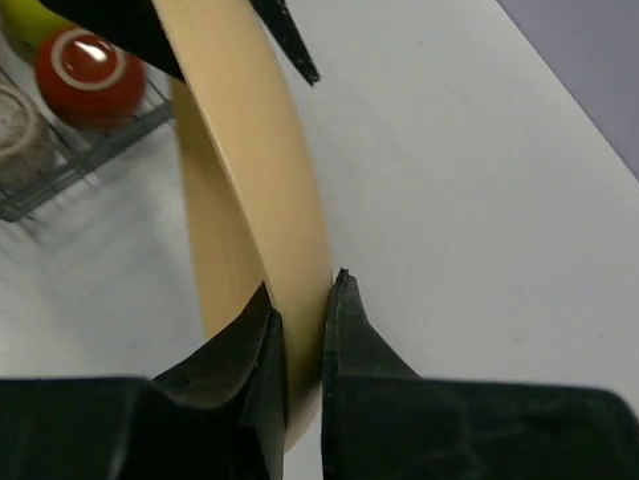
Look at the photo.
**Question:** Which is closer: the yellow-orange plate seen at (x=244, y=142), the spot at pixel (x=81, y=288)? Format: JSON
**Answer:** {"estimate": "yellow-orange plate seen at (x=244, y=142)"}

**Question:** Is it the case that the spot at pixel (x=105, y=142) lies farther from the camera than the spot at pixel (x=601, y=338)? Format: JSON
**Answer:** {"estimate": false}

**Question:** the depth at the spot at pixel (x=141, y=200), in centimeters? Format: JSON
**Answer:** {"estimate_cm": 45.9}

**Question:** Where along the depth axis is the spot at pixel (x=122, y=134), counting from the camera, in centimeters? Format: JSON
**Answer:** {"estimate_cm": 44.9}

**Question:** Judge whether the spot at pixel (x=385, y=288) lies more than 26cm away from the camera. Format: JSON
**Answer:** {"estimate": true}

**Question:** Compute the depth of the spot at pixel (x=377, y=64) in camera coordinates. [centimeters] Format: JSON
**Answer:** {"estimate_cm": 56.8}

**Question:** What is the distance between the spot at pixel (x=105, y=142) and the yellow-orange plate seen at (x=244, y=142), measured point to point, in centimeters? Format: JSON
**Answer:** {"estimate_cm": 37.3}

